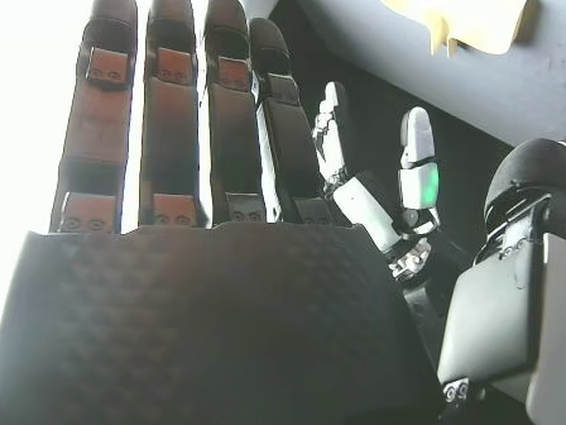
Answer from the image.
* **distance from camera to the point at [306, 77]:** 83 cm.
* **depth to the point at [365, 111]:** 80 cm.
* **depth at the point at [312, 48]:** 81 cm.
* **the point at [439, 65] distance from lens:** 59 cm.
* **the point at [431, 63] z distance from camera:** 61 cm.
